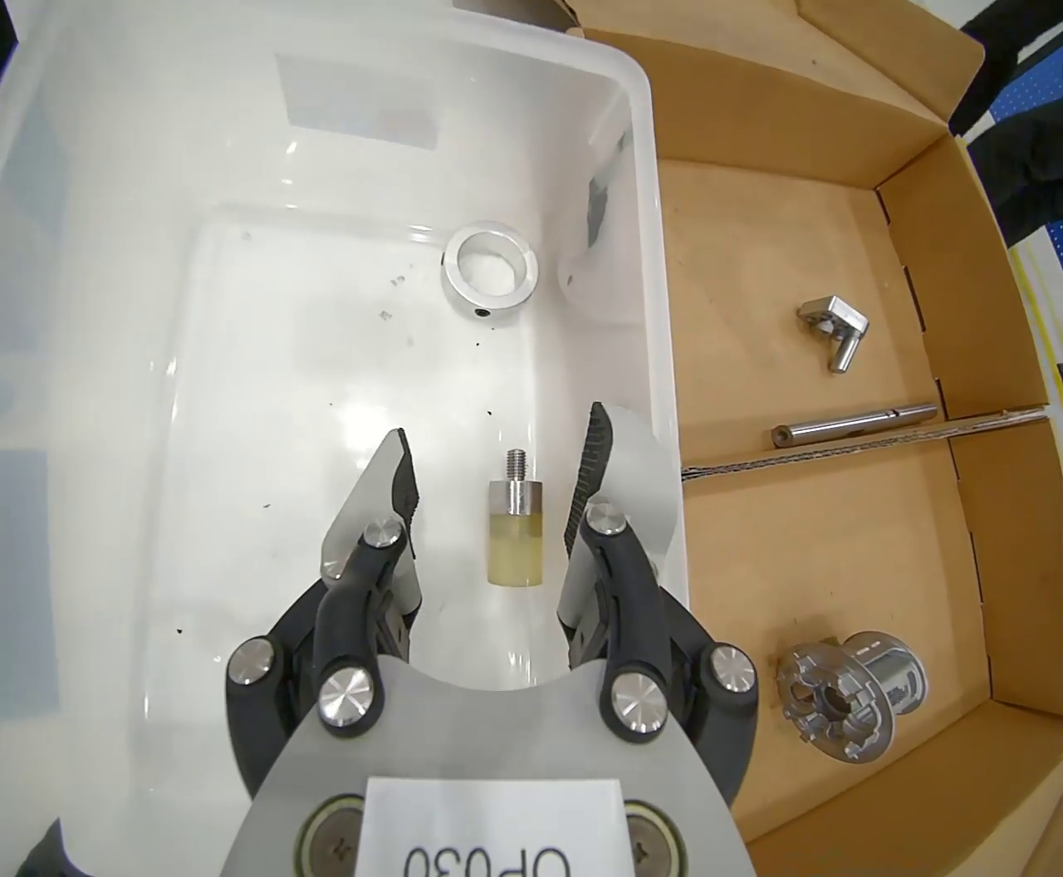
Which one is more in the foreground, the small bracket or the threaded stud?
the threaded stud
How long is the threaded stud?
about 6.0 cm
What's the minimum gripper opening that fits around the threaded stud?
about 2.4 cm
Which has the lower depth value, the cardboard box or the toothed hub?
the toothed hub
